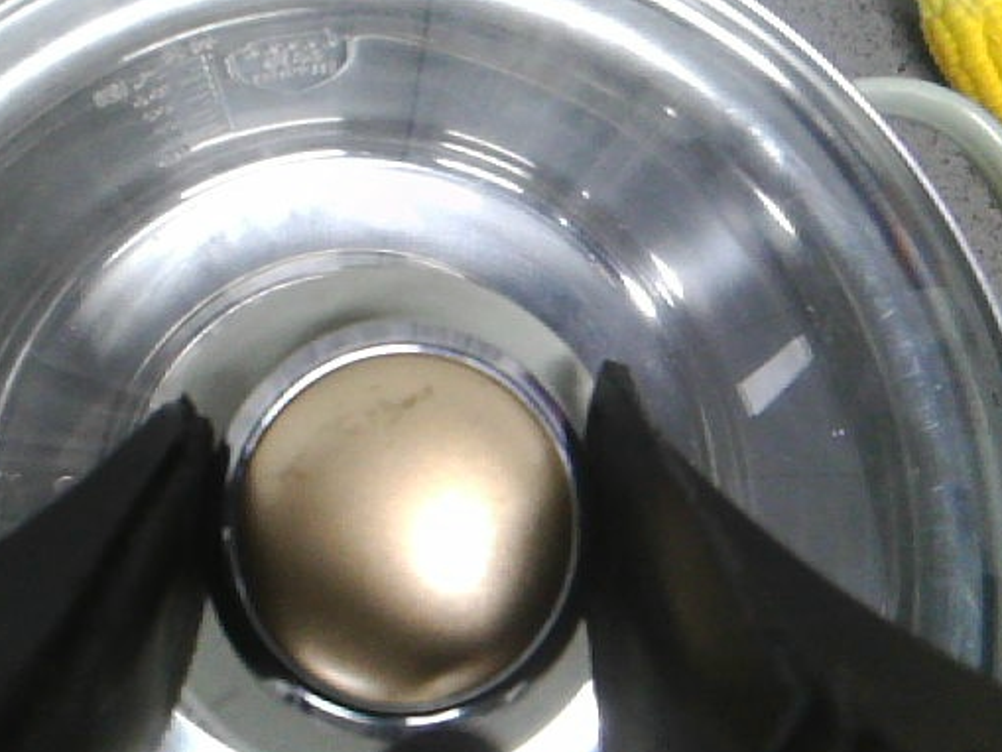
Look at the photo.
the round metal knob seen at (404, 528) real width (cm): 4
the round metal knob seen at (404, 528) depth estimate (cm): 10
